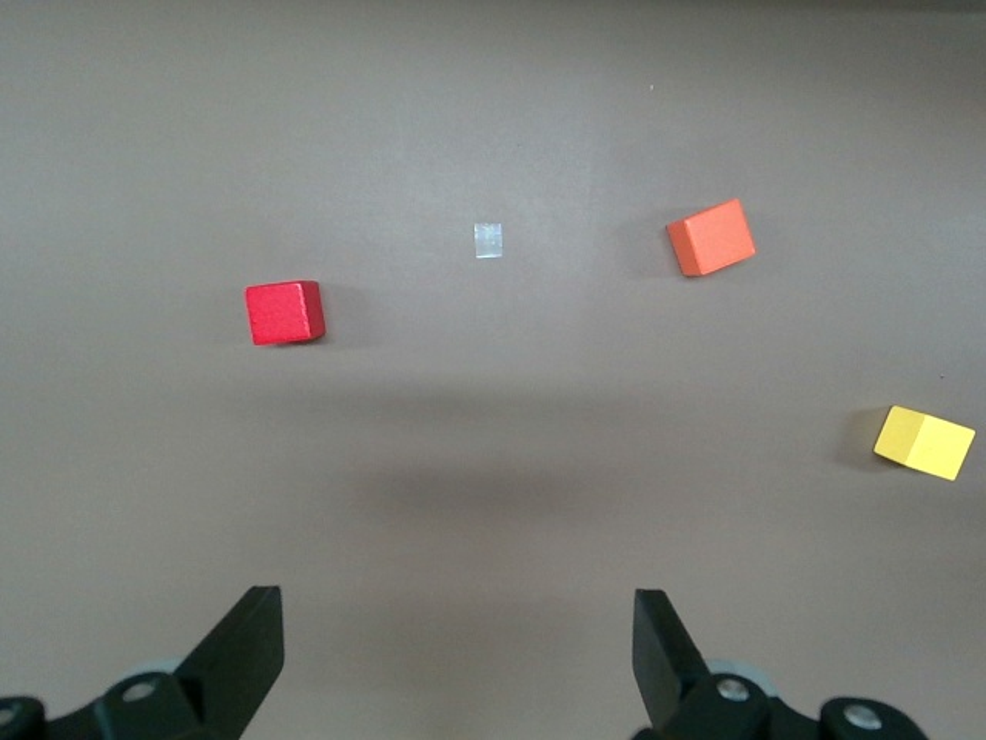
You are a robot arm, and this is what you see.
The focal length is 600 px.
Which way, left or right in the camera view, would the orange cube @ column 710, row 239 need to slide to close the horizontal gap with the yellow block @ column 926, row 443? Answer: right
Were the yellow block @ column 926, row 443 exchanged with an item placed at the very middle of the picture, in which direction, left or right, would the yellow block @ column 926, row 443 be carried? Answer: left
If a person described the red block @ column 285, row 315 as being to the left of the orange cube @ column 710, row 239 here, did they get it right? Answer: yes
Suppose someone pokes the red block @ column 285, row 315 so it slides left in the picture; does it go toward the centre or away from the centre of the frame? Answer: away from the centre
